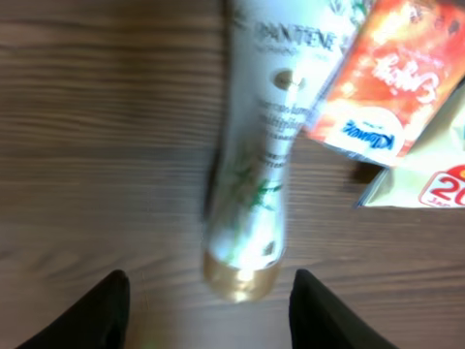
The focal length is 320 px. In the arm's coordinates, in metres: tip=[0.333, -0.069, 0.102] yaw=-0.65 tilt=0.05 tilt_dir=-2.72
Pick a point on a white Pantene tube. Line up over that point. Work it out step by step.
White Pantene tube: pixel (293, 34)
Spot straight below the gripper: (208, 143)
Gap right in the image ≈ 0.034 m
Gap up in the image ≈ 0.064 m
Image right, in the arm's axes = (cos(yaw), sin(yaw)) = (cos(-0.65), sin(-0.65)) = (0.796, -0.605)
Image up, in the arm's axes = (-sin(yaw), cos(yaw)) = (0.605, 0.796)
Move = gap right * image right + gap up * image up = 0.034 * (0.796, -0.605) + 0.064 * (0.605, 0.796) = (0.066, 0.030) m
Goal = tip + move = (0.333, -0.069) + (0.066, 0.030) = (0.399, -0.039) m
Length of the move = sqrt(0.066^2 + 0.030^2) = 0.072 m
Already lined up (within 0.02 m)? 0.072 >= 0.02, so no
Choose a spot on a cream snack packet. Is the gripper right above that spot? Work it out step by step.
Cream snack packet: pixel (451, 174)
Spot straight below the gripper: (208, 143)
Gap right in the image ≈ 0.126 m
Gap up in the image ≈ 0.000 m
Image right, in the arm's axes = (cos(yaw), sin(yaw)) = (cos(-0.65), sin(-0.65)) = (0.796, -0.605)
Image up, in the arm's axes = (-sin(yaw), cos(yaw)) = (0.605, 0.796)
Move = gap right * image right + gap up * image up = 0.126 * (0.796, -0.605) + 0.000 * (0.605, 0.796) = (0.100, -0.076) m
Goal = tip + move = (0.333, -0.069) + (0.100, -0.076) = (0.433, -0.145) m
Length of the move = sqrt(0.100^2 + (-0.076)^2) = 0.126 m
Lined up (within 0.02 m)? 0.126 >= 0.02, so no
